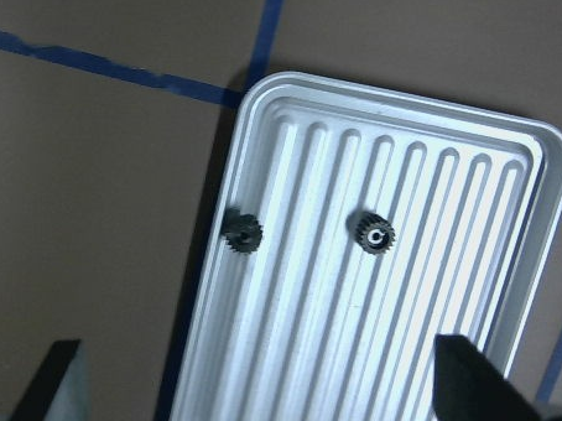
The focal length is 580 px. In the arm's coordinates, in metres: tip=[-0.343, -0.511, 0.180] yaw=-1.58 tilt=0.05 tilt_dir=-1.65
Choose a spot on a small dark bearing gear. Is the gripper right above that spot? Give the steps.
Small dark bearing gear: at (242, 229)
Going straight down, the gripper lands at: (218, 209)
Error right in the image ≈ 0.013 m
Error up in the image ≈ -0.011 m
Image right, in the arm's axes = (cos(yaw), sin(yaw)) = (cos(-1.58), sin(-1.58)) = (-0.009, -1.000)
Image up, in the arm's axes = (-sin(yaw), cos(yaw)) = (1.000, -0.009)
Move = error right · image right + error up · image up = 0.013 · (-0.009, -1.000) + (-0.011) · (1.000, -0.009) = (-0.011, -0.013) m
Goal = tip + move = (-0.343, -0.511) + (-0.011, -0.013) = (-0.354, -0.524) m
Length of the move = √((-0.011)² + (-0.013)²) = 0.017 m
Lined up (within 0.02 m)? 0.017 < 0.02, so yes
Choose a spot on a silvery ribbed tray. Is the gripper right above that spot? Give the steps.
Silvery ribbed tray: at (311, 344)
Going straight down, the gripper lands at: (218, 209)
Error right in the image ≈ 0.057 m
Error up in the image ≈ -0.090 m
Image right, in the arm's axes = (cos(yaw), sin(yaw)) = (cos(-1.58), sin(-1.58)) = (-0.009, -1.000)
Image up, in the arm's axes = (-sin(yaw), cos(yaw)) = (1.000, -0.009)
Move = error right · image right + error up · image up = 0.057 · (-0.009, -1.000) + (-0.090) · (1.000, -0.009) = (-0.091, -0.056) m
Goal = tip + move = (-0.343, -0.511) + (-0.091, -0.056) = (-0.434, -0.567) m
Length of the move = √((-0.091)² + (-0.056)²) = 0.107 m
Lined up (within 0.02 m)? 0.107 ≥ 0.02, so no
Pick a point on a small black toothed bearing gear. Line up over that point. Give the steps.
Small black toothed bearing gear: at (374, 230)
Going straight down, the gripper lands at: (218, 209)
Error right in the image ≈ 0.092 m
Error up in the image ≈ -0.015 m
Image right, in the arm's axes = (cos(yaw), sin(yaw)) = (cos(-1.58), sin(-1.58)) = (-0.009, -1.000)
Image up, in the arm's axes = (-sin(yaw), cos(yaw)) = (1.000, -0.009)
Move = error right · image right + error up · image up = 0.092 · (-0.009, -1.000) + (-0.015) · (1.000, -0.009) = (-0.016, -0.092) m
Goal = tip + move = (-0.343, -0.511) + (-0.016, -0.092) = (-0.359, -0.603) m
Length of the move = √((-0.016)² + (-0.092)²) = 0.093 m
Lined up before moving (within 0.02 m)? 0.093 ≥ 0.02, so no
